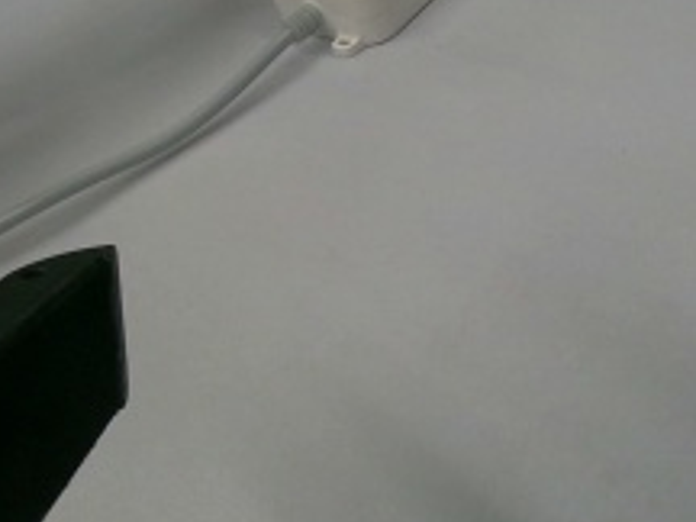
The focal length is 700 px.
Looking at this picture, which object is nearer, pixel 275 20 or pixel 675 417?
pixel 675 417

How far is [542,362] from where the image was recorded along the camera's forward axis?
186mm

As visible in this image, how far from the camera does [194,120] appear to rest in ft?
0.996

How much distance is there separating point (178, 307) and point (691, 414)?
16.3 centimetres

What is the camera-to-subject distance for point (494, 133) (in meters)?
0.246

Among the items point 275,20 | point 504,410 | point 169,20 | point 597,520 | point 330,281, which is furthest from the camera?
point 169,20

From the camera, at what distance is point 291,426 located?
0.200 meters

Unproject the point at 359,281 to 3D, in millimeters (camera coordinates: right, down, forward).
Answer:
(4, 6, 224)

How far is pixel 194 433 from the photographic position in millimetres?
211

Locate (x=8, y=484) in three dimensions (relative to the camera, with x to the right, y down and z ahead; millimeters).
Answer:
(-33, 22, 72)

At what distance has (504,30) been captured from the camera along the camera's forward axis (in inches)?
11.12

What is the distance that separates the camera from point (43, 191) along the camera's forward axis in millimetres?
300

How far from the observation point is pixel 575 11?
0.275m

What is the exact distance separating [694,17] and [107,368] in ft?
0.811

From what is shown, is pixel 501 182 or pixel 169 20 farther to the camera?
pixel 169 20

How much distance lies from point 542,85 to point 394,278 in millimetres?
97

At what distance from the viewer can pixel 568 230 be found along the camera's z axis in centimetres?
20.8

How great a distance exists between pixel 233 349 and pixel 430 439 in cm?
7.3

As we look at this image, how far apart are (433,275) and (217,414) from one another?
3.02 inches

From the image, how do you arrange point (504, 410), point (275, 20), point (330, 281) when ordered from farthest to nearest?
point (275, 20) → point (330, 281) → point (504, 410)

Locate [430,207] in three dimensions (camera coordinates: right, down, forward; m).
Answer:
(0.028, -0.018, 0.235)

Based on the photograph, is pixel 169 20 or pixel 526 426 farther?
pixel 169 20

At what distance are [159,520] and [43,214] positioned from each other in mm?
165
